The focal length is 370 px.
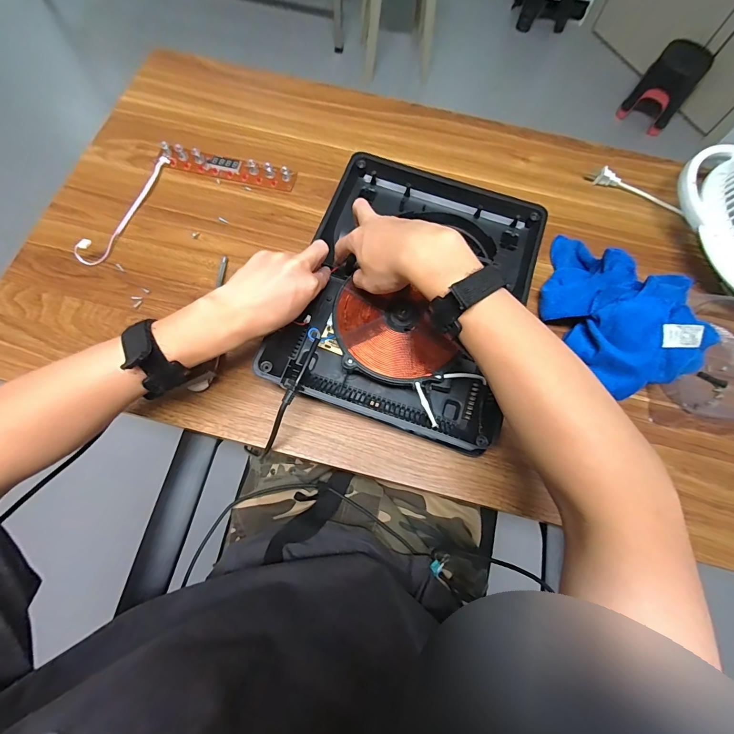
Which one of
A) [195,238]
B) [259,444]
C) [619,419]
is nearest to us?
[619,419]

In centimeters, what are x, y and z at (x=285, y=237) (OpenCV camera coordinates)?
(-11.6, -18.5, 53.4)

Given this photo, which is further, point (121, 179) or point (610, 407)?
point (121, 179)

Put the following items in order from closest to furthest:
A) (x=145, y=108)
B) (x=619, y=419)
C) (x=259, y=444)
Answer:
(x=619, y=419) < (x=259, y=444) < (x=145, y=108)

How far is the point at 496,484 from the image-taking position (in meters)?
0.428

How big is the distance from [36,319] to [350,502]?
47.4 cm

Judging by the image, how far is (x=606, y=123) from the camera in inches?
71.76

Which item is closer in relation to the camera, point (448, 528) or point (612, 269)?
point (612, 269)

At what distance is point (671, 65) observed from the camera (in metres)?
1.663

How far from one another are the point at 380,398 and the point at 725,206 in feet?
1.742

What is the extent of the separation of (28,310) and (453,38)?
7.409 feet

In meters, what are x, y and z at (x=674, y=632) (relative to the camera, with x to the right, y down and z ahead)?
(0.165, 0.142, 0.200)

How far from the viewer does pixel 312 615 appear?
0.361 metres

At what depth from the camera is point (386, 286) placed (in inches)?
14.28

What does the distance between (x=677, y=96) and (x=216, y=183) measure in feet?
7.271

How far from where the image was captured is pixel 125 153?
0.560 meters

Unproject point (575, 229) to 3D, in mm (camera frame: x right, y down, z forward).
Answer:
(311, -205, 556)

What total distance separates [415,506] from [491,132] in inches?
24.27

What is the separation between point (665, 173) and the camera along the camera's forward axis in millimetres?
601

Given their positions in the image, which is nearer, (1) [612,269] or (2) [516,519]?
(1) [612,269]

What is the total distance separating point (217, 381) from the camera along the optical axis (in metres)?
0.450

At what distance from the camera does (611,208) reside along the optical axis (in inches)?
22.64

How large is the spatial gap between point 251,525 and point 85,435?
28.4 cm
